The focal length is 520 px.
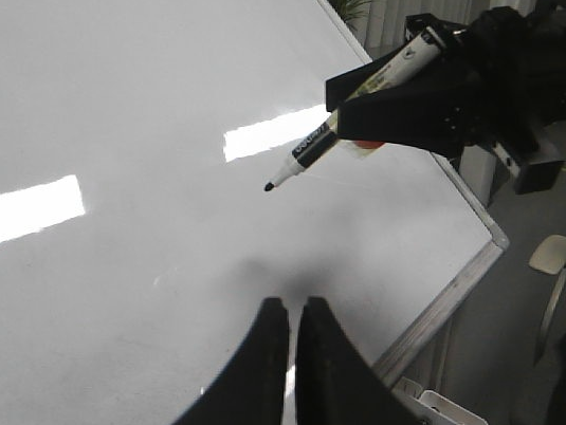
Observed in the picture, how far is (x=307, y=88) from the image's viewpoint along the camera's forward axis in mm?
492

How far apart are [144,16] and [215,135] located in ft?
0.361

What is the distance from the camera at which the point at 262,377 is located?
0.265 ft

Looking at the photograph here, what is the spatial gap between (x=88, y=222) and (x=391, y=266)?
25.9cm

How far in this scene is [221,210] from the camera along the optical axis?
36.3 centimetres

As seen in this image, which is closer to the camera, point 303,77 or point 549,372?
point 303,77

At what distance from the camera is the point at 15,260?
0.883 feet

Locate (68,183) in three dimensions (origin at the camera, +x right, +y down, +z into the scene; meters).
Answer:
(-0.124, -0.017, 0.305)

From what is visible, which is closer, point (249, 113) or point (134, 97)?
point (134, 97)

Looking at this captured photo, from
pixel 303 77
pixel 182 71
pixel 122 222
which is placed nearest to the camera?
pixel 122 222

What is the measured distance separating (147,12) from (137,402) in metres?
0.287

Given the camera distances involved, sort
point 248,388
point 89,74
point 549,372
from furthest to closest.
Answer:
point 549,372, point 89,74, point 248,388

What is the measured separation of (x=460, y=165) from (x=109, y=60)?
1.389 feet

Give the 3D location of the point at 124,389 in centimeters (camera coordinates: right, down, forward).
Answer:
(-8.0, 8.9, 27.2)

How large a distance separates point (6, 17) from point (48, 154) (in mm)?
99

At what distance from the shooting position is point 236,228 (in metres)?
0.364

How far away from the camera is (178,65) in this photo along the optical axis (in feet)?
1.313

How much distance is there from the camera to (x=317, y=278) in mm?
391

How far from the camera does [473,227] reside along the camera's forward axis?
57.9 centimetres

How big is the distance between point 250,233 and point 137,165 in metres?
0.090

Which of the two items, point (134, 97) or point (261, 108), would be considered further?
point (261, 108)

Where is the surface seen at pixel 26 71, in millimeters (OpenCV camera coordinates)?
(-156, -86, 320)

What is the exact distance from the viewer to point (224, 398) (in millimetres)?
75
